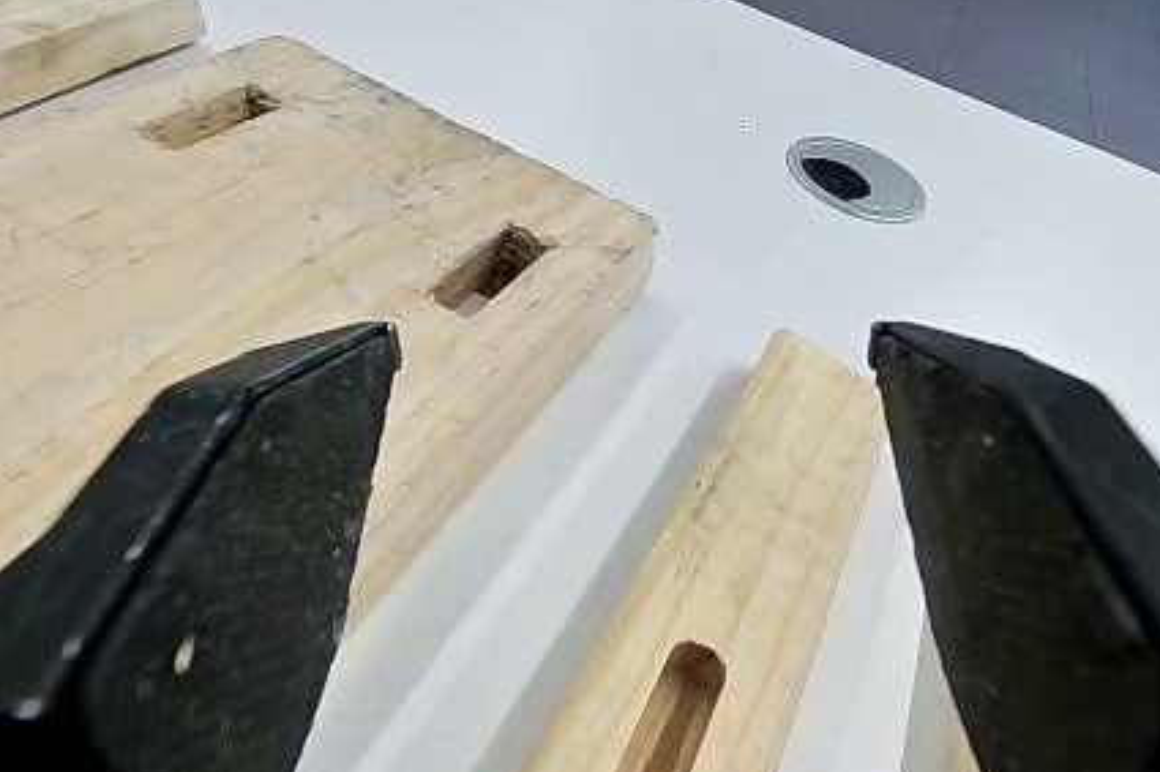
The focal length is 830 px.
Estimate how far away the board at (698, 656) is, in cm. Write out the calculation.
Actual size ≈ 3.5 cm
Opposite edges: (619, 611), (792, 710)
Size in the image = √((792 − 619)² + (710 − 611)²) = 199 px
Depth = focal length × actual size ÷ size in the image = 830 × 3.5 ÷ 199 = 14.6 cm
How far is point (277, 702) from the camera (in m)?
0.072
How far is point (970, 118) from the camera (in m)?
0.409
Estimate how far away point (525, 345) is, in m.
0.188
